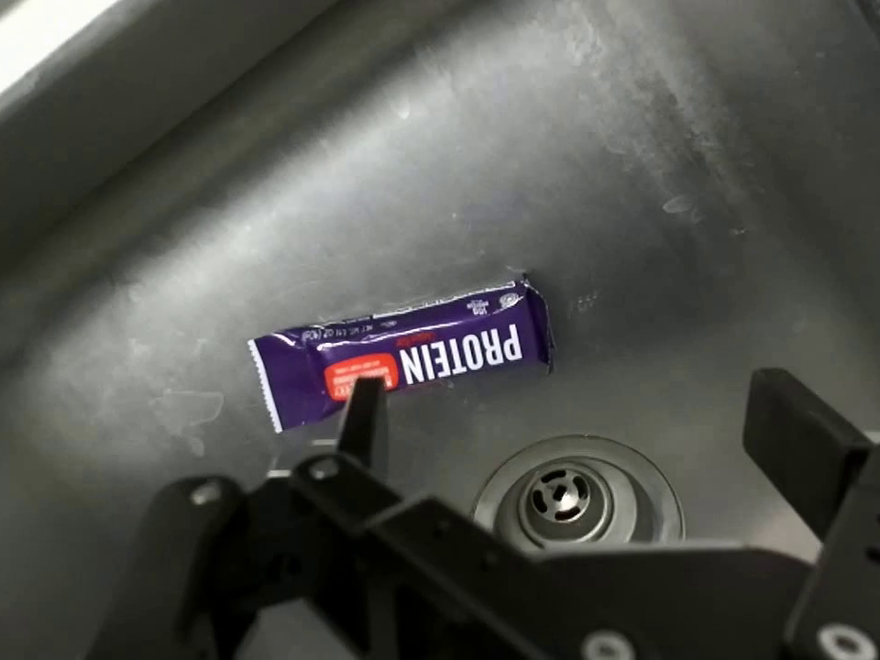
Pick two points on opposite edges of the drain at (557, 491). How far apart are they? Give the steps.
Physical size ~ 10.2 cm
Opposite edges: (477, 497), (668, 484)
Size in pixels = sqrt((668 - 477)**2 + (497 - 484)**2) = 191 px
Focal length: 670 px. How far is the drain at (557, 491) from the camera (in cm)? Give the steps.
Depth = focal length * physical size / size in pixels = 670 * 10.2 / 191 = 35.8 cm
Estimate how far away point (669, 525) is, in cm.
36.0
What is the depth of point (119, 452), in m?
0.34
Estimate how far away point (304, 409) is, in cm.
32.8
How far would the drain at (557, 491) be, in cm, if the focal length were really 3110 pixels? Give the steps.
Depth = focal length * physical size / size in pixels = 3110 * 10.2 / 191 = 166.1 cm
